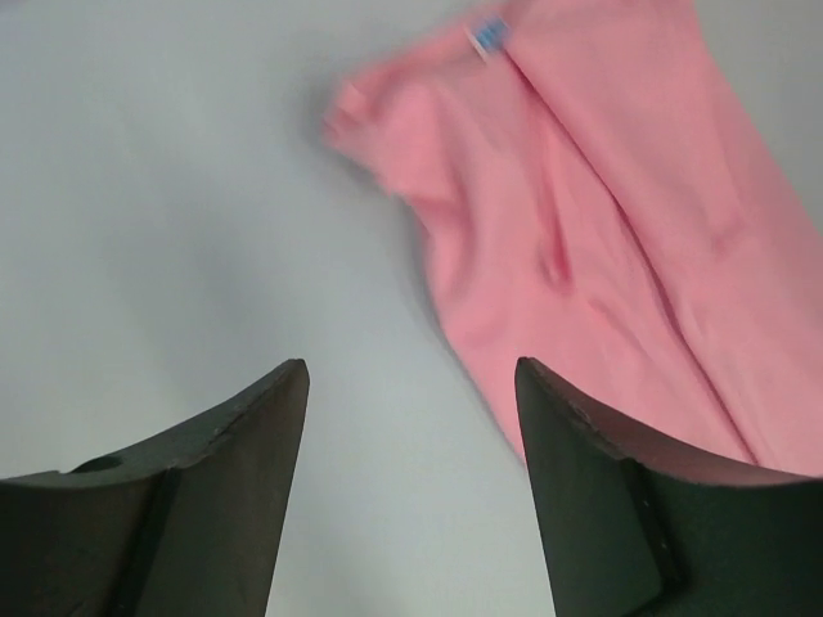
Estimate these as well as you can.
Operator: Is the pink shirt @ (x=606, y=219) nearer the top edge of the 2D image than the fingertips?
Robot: yes
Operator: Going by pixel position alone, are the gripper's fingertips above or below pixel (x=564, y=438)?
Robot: above
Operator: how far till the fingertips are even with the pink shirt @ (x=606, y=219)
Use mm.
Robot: 154
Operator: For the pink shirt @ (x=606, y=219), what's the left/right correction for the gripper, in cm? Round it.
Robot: right: 12
